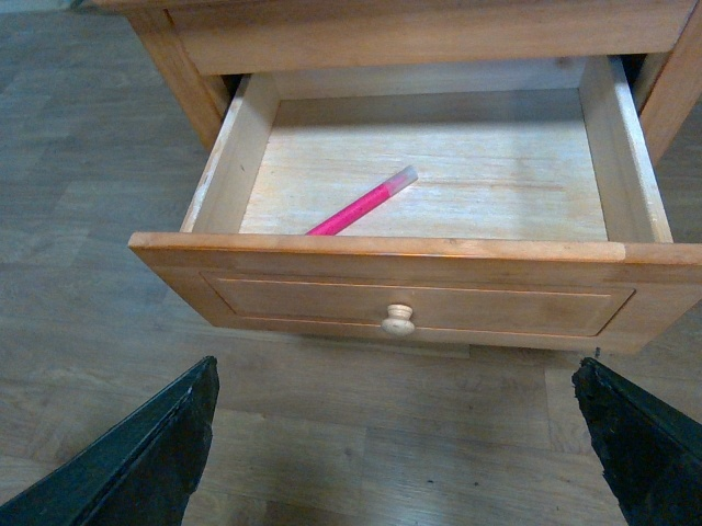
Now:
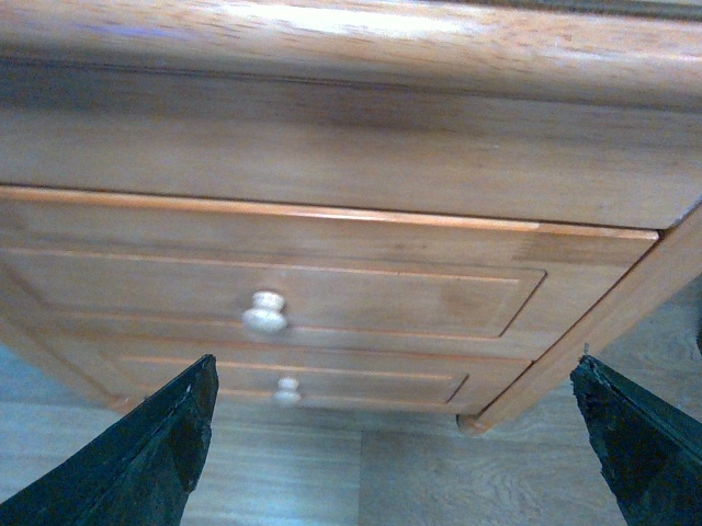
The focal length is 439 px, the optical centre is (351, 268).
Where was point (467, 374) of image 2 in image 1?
hidden
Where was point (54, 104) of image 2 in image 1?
[325, 15]
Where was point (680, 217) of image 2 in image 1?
[672, 40]
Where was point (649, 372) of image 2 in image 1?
out of view
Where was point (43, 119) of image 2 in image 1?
[317, 25]
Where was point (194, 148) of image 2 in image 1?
[387, 32]
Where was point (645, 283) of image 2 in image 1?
[663, 98]
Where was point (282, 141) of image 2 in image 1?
[432, 21]
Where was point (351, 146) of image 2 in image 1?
[468, 19]
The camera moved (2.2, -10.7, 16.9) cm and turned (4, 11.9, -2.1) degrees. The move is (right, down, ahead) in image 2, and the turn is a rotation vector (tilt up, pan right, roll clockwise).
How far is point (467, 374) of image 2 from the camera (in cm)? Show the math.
Match in image 1: hidden, so can't triangulate
Depth by eye ≈ 33.6 cm
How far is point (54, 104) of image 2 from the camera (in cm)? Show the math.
Match in image 1: (325, 15)
Lens distortion: small
Corrected for the turn = (325, 15) rotated by (-4, -11.9, 2.1) degrees = (243, 45)
Shift in x = 243 - 54 = 189 px
Pixels from centre = 243 - 351 = -108 px
Depth = (focal length * move right - pixels from centre * move ahead) / shift = (439 * 2.2 - (-108) * 16.9) / 189 = (965.8 - (-1825.2)) / 189 = 2791 / 189 = 14.8 cm
